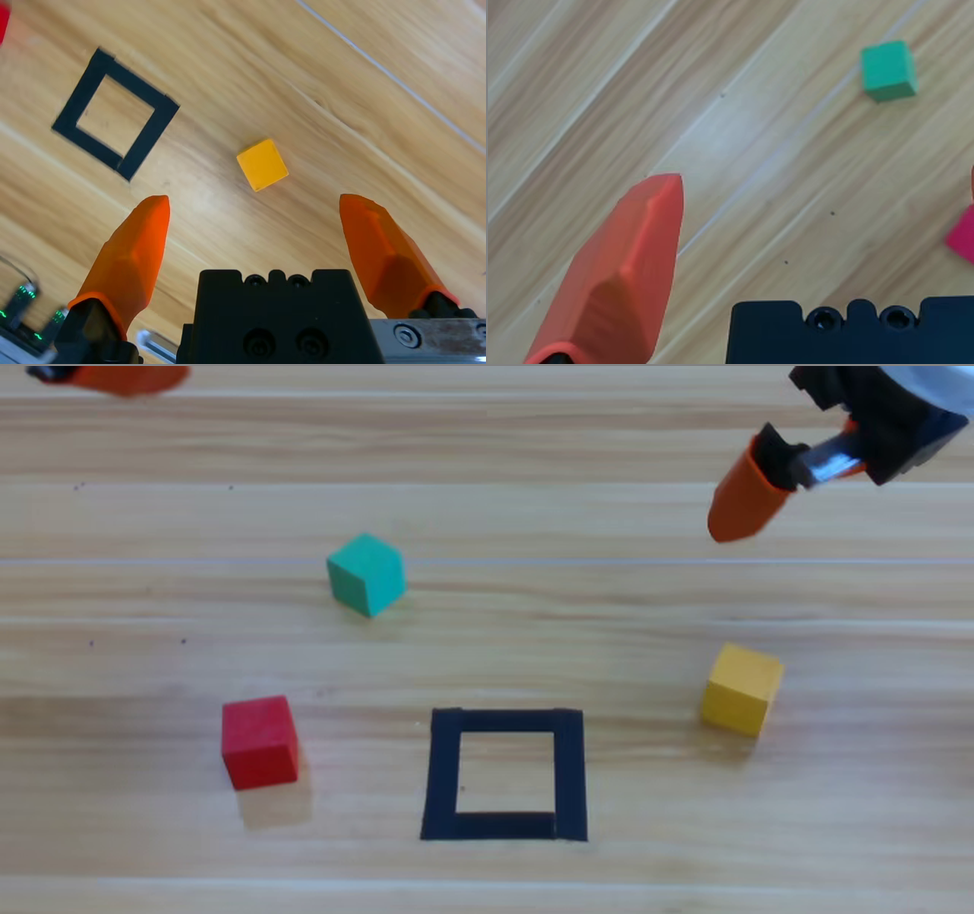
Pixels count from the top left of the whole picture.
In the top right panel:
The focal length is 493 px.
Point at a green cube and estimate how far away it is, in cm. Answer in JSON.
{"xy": [887, 70], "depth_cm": 43.1}
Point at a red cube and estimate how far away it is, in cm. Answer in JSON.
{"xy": [968, 238], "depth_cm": 37.9}
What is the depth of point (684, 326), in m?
0.517
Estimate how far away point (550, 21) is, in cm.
69.0
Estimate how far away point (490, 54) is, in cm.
73.5
